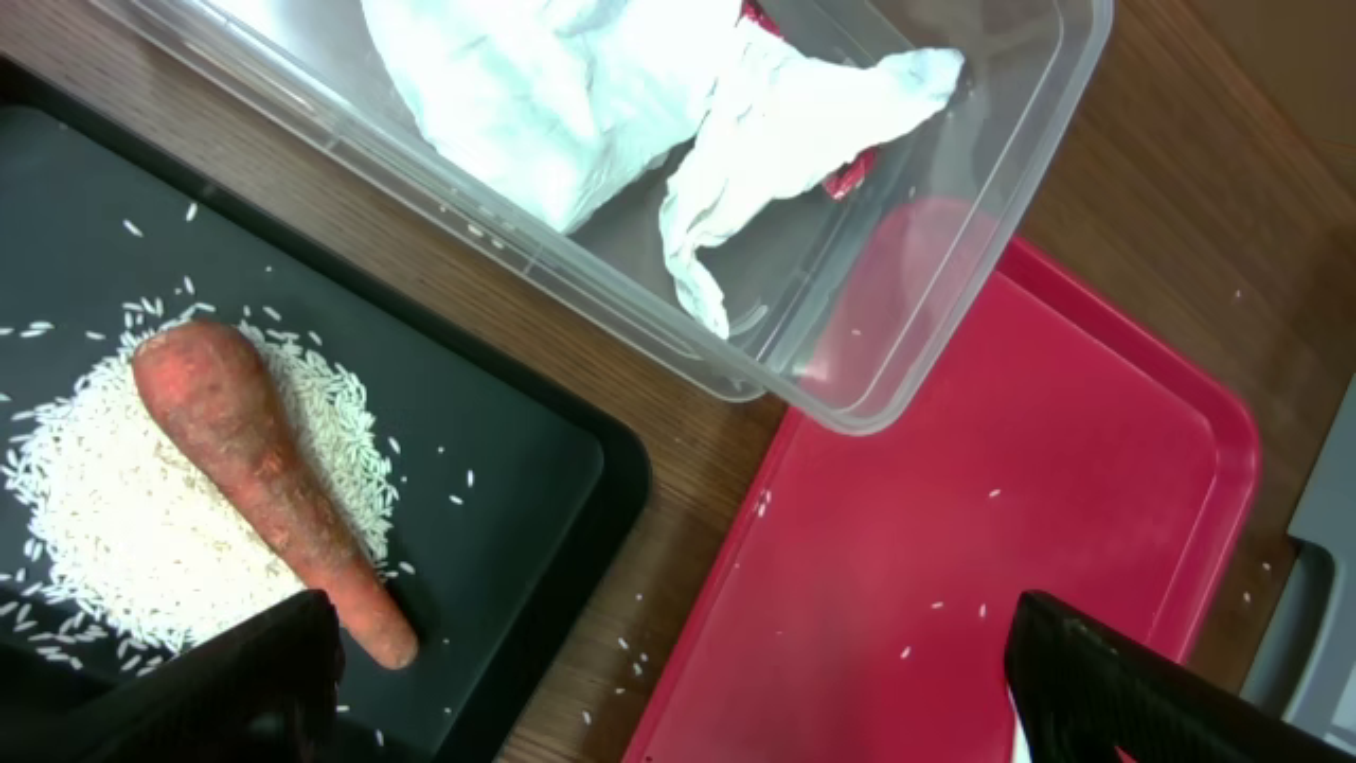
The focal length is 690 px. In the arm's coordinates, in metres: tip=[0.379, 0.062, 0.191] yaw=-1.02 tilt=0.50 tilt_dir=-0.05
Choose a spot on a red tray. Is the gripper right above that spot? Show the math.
Red tray: pixel (1056, 477)
Where the gripper would land: (533, 441)
Error right in the picture ≈ 0.279 m
Error up in the picture ≈ -0.029 m
Picture right, in the arm's axes = (cos(yaw), sin(yaw)) = (cos(-1.02), sin(-1.02)) = (0.523, -0.852)
Picture up, in the arm's axes = (-sin(yaw), cos(yaw)) = (0.852, 0.523)
Move = error right · picture right + error up · picture up = 0.279 · (0.523, -0.852) + (-0.029) · (0.852, 0.523) = (0.121, -0.253) m
Target = tip + move = (0.379, 0.062) + (0.121, -0.253) = (0.500, -0.191) m
Length of the move = √(0.121² + (-0.253)²) = 0.280 m
Lined up (within 0.02 m)? 0.280 ≥ 0.02, so no
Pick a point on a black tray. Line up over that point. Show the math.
Black tray: pixel (511, 552)
Where the gripper would land: (533, 441)
Error right in the picture ≈ -0.009 m
Error up in the picture ≈ -0.046 m
Picture right, in the arm's axes = (cos(yaw), sin(yaw)) = (cos(-1.02), sin(-1.02)) = (0.523, -0.852)
Picture up, in the arm's axes = (-sin(yaw), cos(yaw)) = (0.852, 0.523)
Move = error right · picture right + error up · picture up = -0.009 · (0.523, -0.852) + (-0.046) · (0.852, 0.523) = (-0.044, -0.016) m
Target = tip + move = (0.379, 0.062) + (-0.044, -0.016) = (0.335, 0.046) m
Length of the move = √((-0.044)² + (-0.016)²) = 0.047 m
Lined up to begin with (within 0.02 m)? 0.047 ≥ 0.02, so no
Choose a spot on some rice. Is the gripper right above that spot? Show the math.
Rice: pixel (172, 571)
Where the gripper would land: (533, 441)
Error right in the picture ≈ -0.131 m
Error up in the picture ≈ -0.043 m
Picture right, in the arm's axes = (cos(yaw), sin(yaw)) = (cos(-1.02), sin(-1.02)) = (0.523, -0.852)
Picture up, in the arm's axes = (-sin(yaw), cos(yaw)) = (0.852, 0.523)
Move = error right · picture right + error up · picture up = -0.131 · (0.523, -0.852) + (-0.043) · (0.852, 0.523) = (-0.105, 0.089) m
Target = tip + move = (0.379, 0.062) + (-0.105, 0.089) = (0.274, 0.151) m
Length of the move = √((-0.105)² + 0.089²) = 0.138 m
Lined up (within 0.02 m)? 0.138 ≥ 0.02, so no
